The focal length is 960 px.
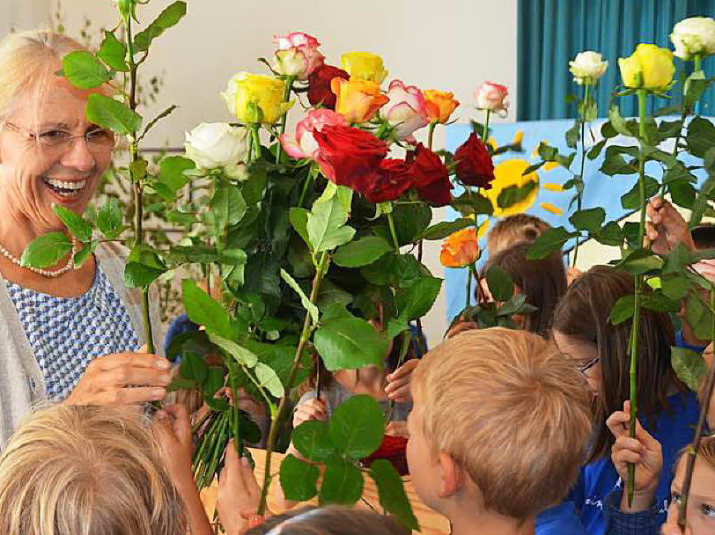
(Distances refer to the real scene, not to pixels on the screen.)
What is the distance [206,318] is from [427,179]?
0.90 feet

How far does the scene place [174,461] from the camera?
1.10 meters

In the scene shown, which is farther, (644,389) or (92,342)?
(644,389)

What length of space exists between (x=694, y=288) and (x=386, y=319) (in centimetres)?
40

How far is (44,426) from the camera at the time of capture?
1.03 meters

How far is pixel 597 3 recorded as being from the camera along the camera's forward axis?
4374 mm

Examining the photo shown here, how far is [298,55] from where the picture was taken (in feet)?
3.69

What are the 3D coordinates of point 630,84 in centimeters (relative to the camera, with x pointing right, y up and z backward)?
(38, 25, -133)

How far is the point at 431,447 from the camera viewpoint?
1.23 m

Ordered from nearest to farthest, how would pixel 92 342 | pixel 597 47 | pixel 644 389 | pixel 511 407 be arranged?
pixel 511 407
pixel 92 342
pixel 644 389
pixel 597 47

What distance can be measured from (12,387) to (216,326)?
0.46m

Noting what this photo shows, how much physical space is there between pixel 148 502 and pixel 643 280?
2.46 feet

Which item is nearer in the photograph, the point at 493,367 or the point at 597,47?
the point at 493,367

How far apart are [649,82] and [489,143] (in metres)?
0.48

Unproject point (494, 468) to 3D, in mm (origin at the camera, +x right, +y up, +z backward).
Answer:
(168, -247, -1188)

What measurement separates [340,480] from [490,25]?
4.02 metres

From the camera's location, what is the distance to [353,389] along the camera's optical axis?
2194 millimetres

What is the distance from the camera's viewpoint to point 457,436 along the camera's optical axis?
3.94 feet

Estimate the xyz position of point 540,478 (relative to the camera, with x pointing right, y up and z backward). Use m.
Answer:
(0.22, -0.26, -1.19)

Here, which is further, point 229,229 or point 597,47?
point 597,47

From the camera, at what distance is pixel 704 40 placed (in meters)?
1.39

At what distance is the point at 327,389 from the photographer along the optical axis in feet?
7.05

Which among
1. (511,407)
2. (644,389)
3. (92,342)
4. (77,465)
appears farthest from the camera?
(644,389)
